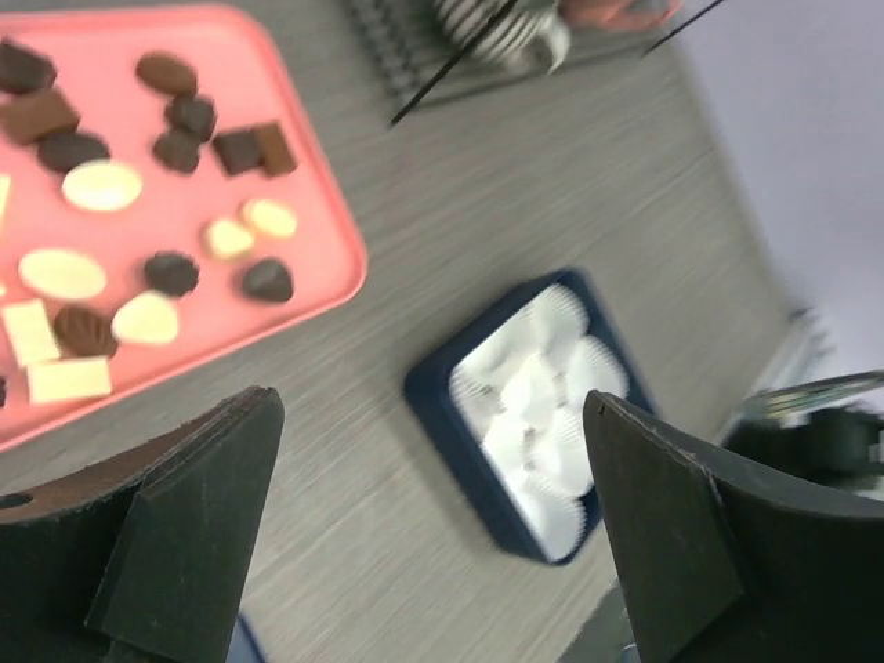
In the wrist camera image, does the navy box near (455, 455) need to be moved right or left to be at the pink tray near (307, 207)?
Left

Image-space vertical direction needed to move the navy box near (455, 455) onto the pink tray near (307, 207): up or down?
Up

